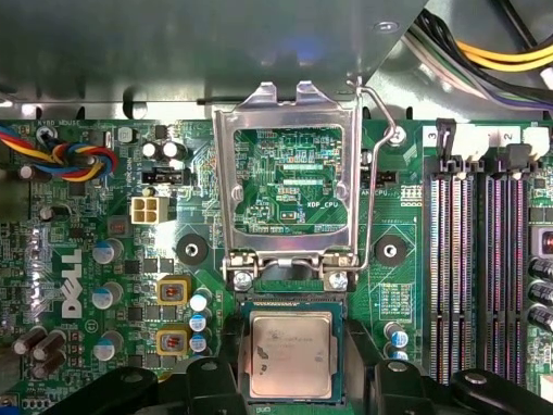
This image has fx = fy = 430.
line length the motherboard near column 73, row 200 to point column 32, row 317 (centimetres): 5
distance point column 23, row 374 to point column 225, row 133 (centimetres): 12
camera depth of the motherboard near column 73, row 200 (centimetres): 16
